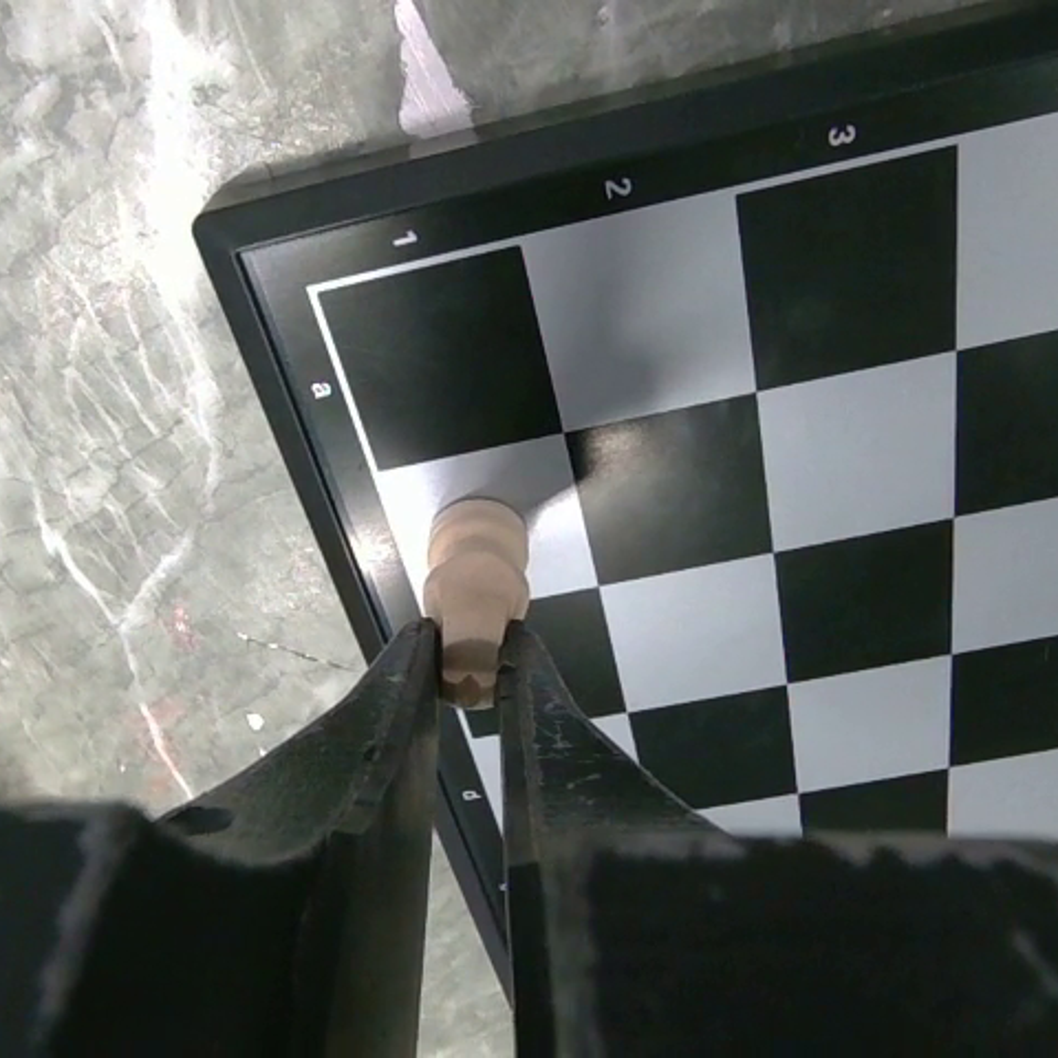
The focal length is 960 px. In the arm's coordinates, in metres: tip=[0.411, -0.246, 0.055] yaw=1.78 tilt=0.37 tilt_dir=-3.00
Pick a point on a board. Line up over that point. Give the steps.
Board: pixel (935, 375)
Where the gripper would land: (478, 566)
Gap right in the image ≈ 0.073 m
Gap up in the image ≈ 0.037 m
Image right, in the arm's axes = (cos(yaw), sin(yaw)) = (cos(1.78), sin(1.78)) = (-0.208, 0.978)
Image up, in the arm's axes = (-sin(yaw), cos(yaw)) = (-0.978, -0.208)
Move = gap right * image right + gap up * image up = 0.073 * (-0.208, 0.978) + 0.037 * (-0.978, -0.208) = (-0.051, 0.064) m
New position = tip + move = (0.411, -0.246) + (-0.051, 0.064) = (0.360, -0.182) m
Length of the move = sqrt((-0.051)^2 + 0.064^2) = 0.082 m
Lined up already (within 0.02 m)? 0.082 >= 0.02, so no
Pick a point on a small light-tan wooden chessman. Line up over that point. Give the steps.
Small light-tan wooden chessman: pixel (474, 596)
Where the gripper would land: (478, 566)
Gap right in the image ≈ 0.000 m
Gap up in the image ≈ 0.010 m (measured parallel to the ground, though from here the point appears below the landing spot)
Image right, in the arm's axes = (cos(yaw), sin(yaw)) = (cos(1.78), sin(1.78)) = (-0.208, 0.978)
Image up, in the arm's axes = (-sin(yaw), cos(yaw)) = (-0.978, -0.208)
Move = gap right * image right + gap up * image up = 0.000 * (-0.208, 0.978) + 0.010 * (-0.978, -0.208) = (-0.010, -0.002) m
New position = tip + move = (0.411, -0.246) + (-0.010, -0.002) = (0.401, -0.248) m
Length of the move = sqrt((-0.010)^2 + (-0.002)^2) = 0.010 m
Lined up already (within 0.02 m)? 0.010 < 0.02, so yes
